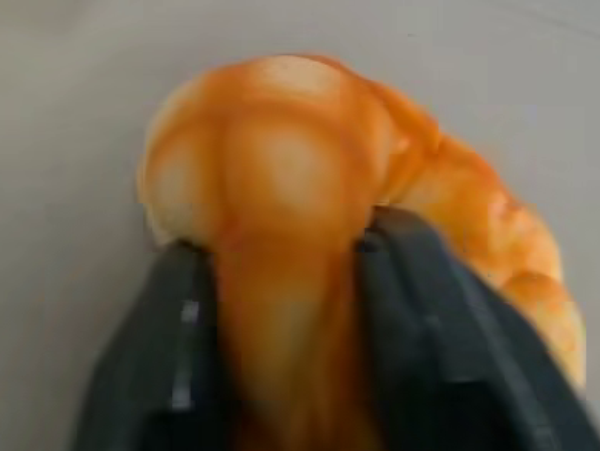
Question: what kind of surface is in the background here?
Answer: It's a plain, mostly smooth grey surface.

Question: If I drew a straight line from the surface at [465, 293] to the surface at [308, 376], how long would it be?
Answer: Roughly 20 millimetres.

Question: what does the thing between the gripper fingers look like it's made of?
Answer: It looks like smooth, slightly shiny molded plastic or rubber, though it could be glazed dough.

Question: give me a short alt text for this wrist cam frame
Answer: Blurry close-up of two dark gripper fingers around a lumpy, curved orange and cream object on a grey surface.

Question: The orange snack located at [288, 156] and the surface at [183, 373]: distance?
Answer: 32 millimetres

Question: how far is it the surface at [280, 305] to the surface at [311, 123]
Answer: 27 millimetres or so.

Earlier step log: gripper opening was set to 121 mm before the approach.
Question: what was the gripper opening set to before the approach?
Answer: It was set to 121 mm before the approach.

